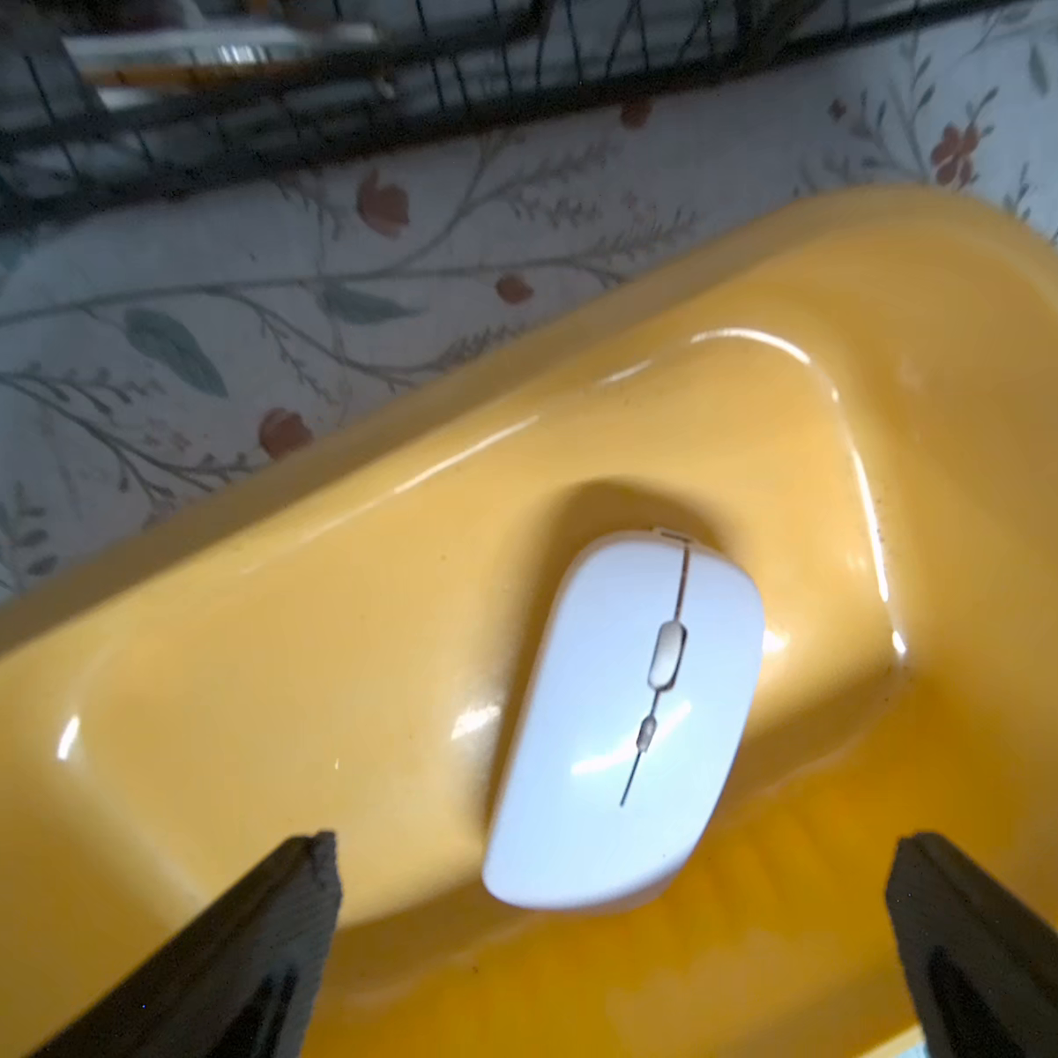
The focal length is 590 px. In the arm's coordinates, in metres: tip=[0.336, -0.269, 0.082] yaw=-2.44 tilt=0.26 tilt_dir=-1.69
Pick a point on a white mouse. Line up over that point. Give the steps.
White mouse: pixel (644, 681)
Where the gripper would land: (567, 706)
Gap right in the image ≈ 0.017 m
Gap up in the image ≈ 0.006 m
Image right, in the arm's axes = (cos(yaw), sin(yaw)) = (cos(-2.44), sin(-2.44)) = (-0.764, -0.645)
Image up, in the arm's axes = (-sin(yaw), cos(yaw)) = (0.645, -0.764)
Move = gap right × image right + gap up × image up = 0.017 × (-0.764, -0.645) + 0.006 × (0.645, -0.764) = (-0.009, -0.016) m
New position = tip + move = (0.336, -0.269) + (-0.009, -0.016) = (0.327, -0.285) m
Distance to move = √((-0.009)² + (-0.016)²) = 0.018 m
Lined up to begin with (within 0.02 m)? 0.018 < 0.02, so yes
